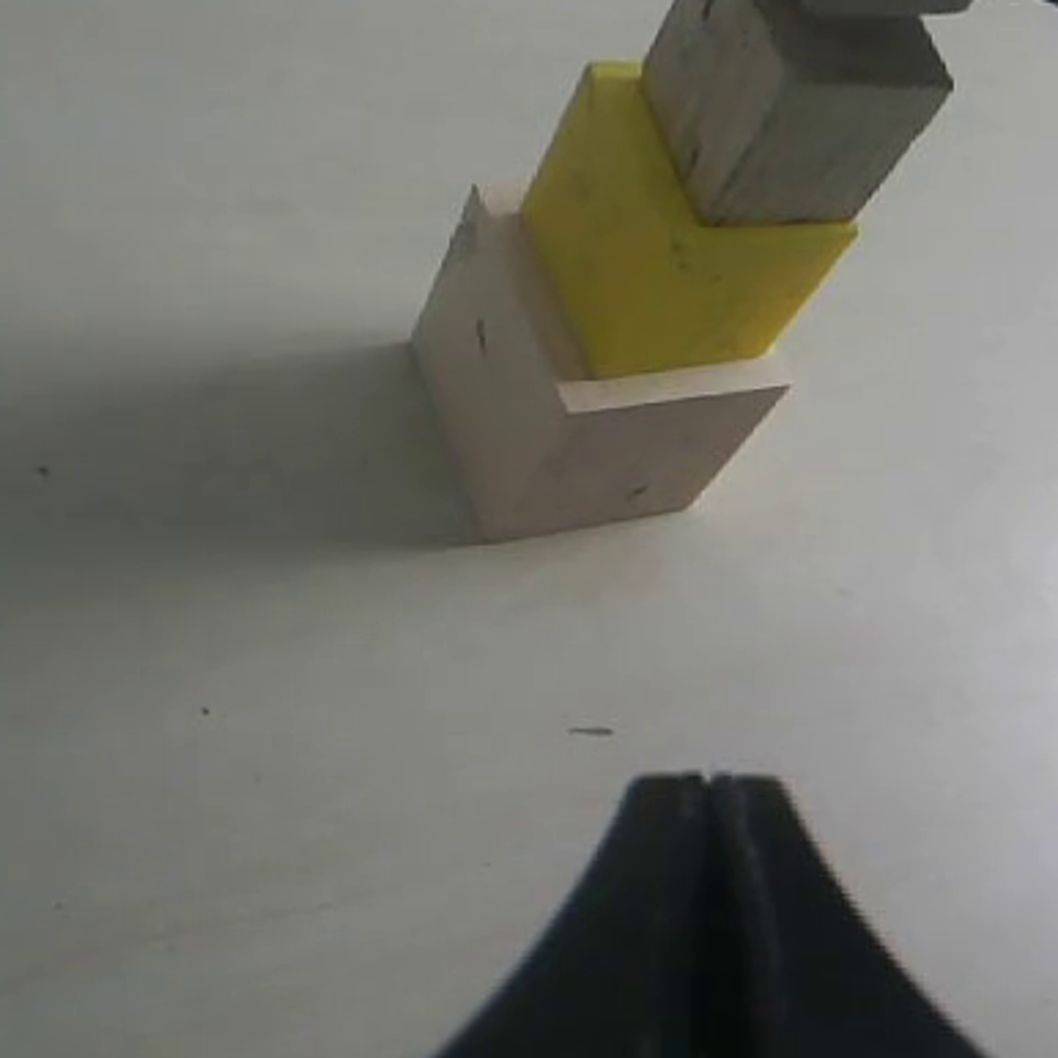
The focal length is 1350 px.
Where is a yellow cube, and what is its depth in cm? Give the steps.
Pixel: (664, 291)
Opposite edges: (541, 165), (775, 337)
Size in pixels = sqrt((775 - 541)^2 + (337 - 165)^2) = 290 px
True size: about 8.2 cm
Distance = focal length * true size / size in pixels = 1350 * 8.2 / 290 = 38.2 cm
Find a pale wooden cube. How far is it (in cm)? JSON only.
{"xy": [555, 448], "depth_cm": 38.6}
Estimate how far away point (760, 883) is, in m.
0.10
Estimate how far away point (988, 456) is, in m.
0.55
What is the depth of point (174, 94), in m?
0.47
